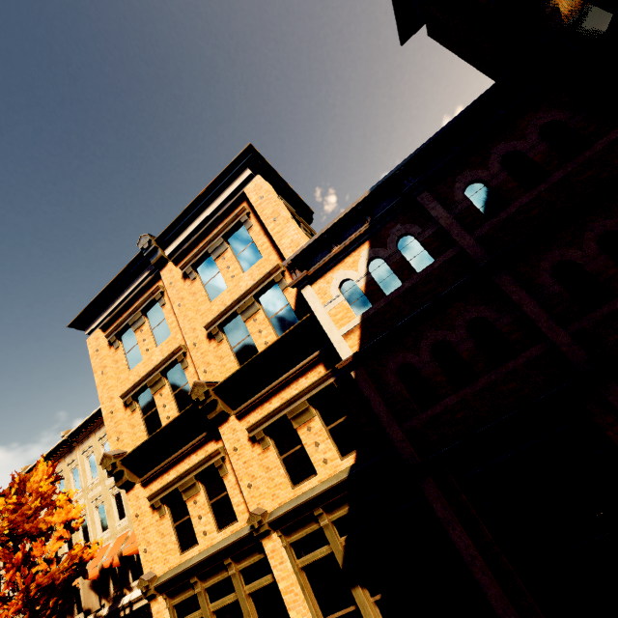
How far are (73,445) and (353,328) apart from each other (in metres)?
21.7

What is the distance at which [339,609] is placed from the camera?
7836 millimetres

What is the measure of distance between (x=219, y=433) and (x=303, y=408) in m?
3.40

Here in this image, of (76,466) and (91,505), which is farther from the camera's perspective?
(76,466)

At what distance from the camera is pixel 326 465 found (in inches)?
342

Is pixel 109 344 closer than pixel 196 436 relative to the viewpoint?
No

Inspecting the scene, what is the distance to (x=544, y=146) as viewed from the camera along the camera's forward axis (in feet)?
23.5

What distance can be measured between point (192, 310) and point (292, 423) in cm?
588

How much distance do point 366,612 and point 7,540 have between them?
12.1 meters

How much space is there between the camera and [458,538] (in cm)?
637

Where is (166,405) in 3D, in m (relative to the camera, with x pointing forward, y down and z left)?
(11.67, 3.63, 5.38)

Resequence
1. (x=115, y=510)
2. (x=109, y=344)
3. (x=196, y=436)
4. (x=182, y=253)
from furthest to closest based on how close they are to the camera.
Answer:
(x=115, y=510) → (x=109, y=344) → (x=182, y=253) → (x=196, y=436)

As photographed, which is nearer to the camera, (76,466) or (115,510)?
(115,510)

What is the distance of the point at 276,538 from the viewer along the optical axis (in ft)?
28.2

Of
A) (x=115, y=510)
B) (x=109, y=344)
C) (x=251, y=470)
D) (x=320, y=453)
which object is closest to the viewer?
(x=320, y=453)

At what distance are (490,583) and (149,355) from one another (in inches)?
492

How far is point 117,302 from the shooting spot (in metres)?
13.8

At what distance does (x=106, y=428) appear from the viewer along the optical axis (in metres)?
12.5

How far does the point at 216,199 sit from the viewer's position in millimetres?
12242

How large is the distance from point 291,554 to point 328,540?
127 centimetres

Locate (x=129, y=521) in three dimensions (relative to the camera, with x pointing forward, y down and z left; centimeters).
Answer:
(1669, 1150, 967)

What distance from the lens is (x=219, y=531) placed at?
987 cm

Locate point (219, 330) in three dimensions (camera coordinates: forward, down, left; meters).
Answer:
(11.25, 0.79, 3.25)
